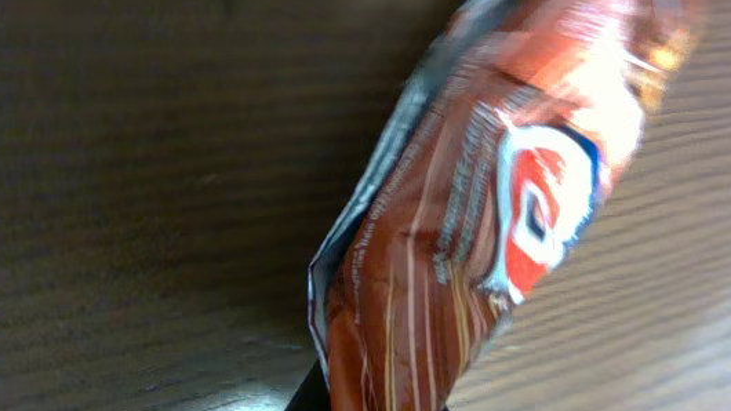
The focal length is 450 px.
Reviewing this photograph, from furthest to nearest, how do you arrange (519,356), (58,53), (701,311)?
(701,311)
(519,356)
(58,53)

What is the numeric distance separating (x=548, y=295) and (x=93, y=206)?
0.110 meters

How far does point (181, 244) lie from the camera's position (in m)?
0.082

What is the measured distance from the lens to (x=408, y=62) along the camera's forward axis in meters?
0.092

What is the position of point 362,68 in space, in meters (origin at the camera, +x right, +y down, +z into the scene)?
(-0.001, -0.027, 0.088)

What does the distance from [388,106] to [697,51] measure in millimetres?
99

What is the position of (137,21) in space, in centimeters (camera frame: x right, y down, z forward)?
(-3.7, -3.0, 7.2)

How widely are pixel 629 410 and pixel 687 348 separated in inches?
1.22

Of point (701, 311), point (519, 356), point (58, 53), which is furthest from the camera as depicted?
point (701, 311)

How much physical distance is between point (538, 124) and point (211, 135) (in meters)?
0.059

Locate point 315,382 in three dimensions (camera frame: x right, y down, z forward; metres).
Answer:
(-0.008, 0.029, 0.072)

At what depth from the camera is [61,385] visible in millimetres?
79

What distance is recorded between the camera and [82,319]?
78 millimetres

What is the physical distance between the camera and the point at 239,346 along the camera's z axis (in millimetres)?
90

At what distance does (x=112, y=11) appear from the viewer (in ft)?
0.229

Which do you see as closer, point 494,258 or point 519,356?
point 494,258

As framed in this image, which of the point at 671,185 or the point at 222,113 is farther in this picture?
the point at 671,185

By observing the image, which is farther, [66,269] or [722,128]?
[722,128]

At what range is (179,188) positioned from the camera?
0.261 ft

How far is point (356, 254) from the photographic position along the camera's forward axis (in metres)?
0.078

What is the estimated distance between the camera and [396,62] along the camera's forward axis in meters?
0.091

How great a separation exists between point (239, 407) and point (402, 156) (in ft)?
0.203

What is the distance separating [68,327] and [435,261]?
0.064m
